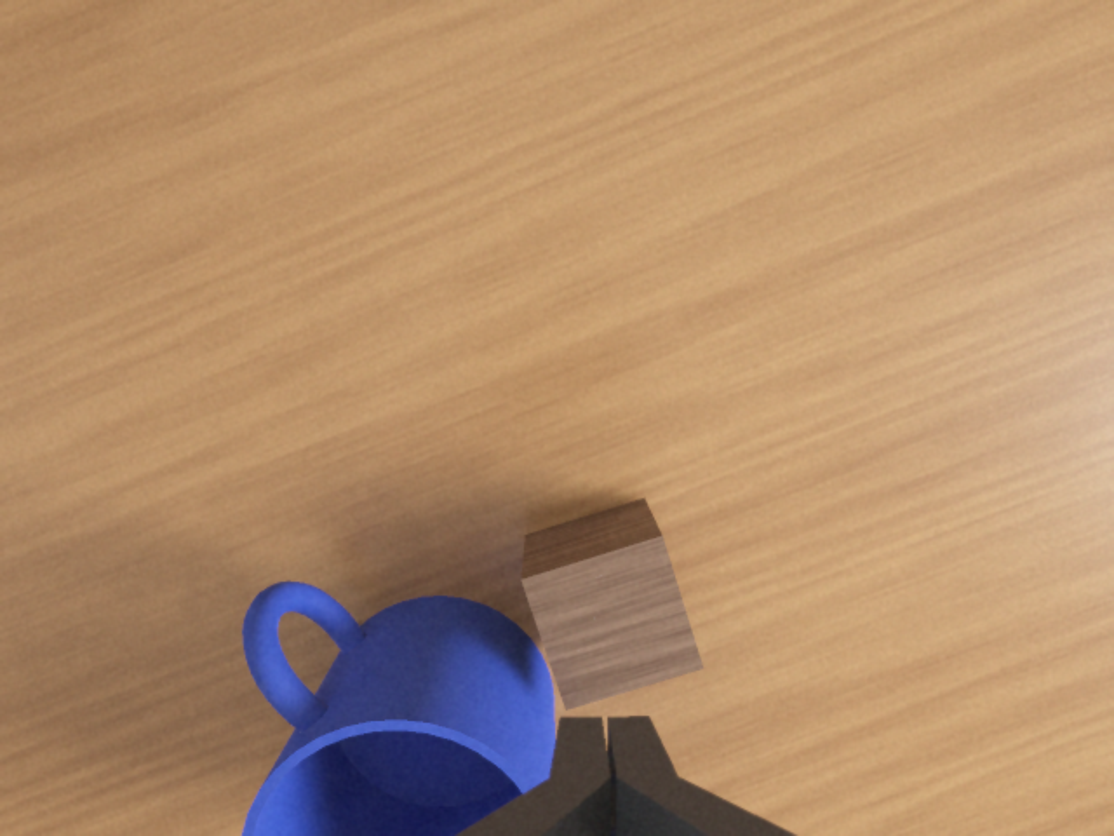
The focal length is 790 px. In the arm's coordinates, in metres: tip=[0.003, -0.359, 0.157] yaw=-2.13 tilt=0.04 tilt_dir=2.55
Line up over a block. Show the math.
Block: at (608, 605)
Spot straight below the gripper: (574, 513)
Error right in the picture ≈ 0.009 m
Error up in the picture ≈ -0.017 m
Picture right, in the arm's axes = (cos(yaw), sin(yaw)) = (cos(-2.13), sin(-2.13)) = (-0.531, -0.848)
Picture up, in the arm's axes = (-sin(yaw), cos(yaw)) = (0.848, -0.531)
Move = error right · picture right + error up · picture up = 0.009 · (-0.531, -0.848) + (-0.017) · (0.848, -0.531) = (-0.019, 0.001) m
Goal = tip + move = (0.003, -0.359) + (-0.019, 0.001) = (-0.016, -0.358) m
Distance to move = √((-0.019)² + 0.001²) = 0.019 m
Already lined up (within 0.02 m)? 0.019 < 0.02, so yes
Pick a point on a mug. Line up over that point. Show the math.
Mug: at (408, 687)
Spot straight below the gripper: (574, 513)
Error right in the picture ≈ -0.051 m
Error up in the picture ≈ -0.032 m
Picture right, in the arm's axes = (cos(yaw), sin(yaw)) = (cos(-2.13), sin(-2.13)) = (-0.531, -0.848)
Picture up, in the arm's axes = (-sin(yaw), cos(yaw)) = (0.848, -0.531)
Move = error right · picture right + error up · picture up = -0.051 · (-0.531, -0.848) + (-0.032) · (0.848, -0.531) = (0.000, 0.060) m
Goal = tip + move = (0.003, -0.359) + (0.000, 0.060) = (0.003, -0.299) m
Distance to move = √(0.000² + 0.060²) = 0.060 m
Already lined up (within 0.02 m)? 0.060 ≥ 0.02, so no
